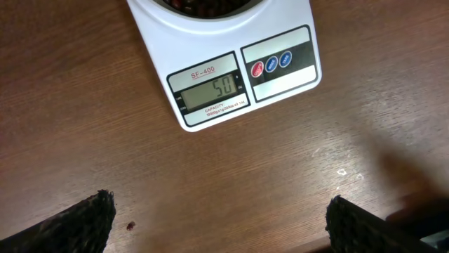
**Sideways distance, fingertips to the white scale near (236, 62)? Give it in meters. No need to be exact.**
right: 0.01

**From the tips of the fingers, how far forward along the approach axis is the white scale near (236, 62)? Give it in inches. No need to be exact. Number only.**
6

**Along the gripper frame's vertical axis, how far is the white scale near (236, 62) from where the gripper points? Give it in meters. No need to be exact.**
up: 0.03

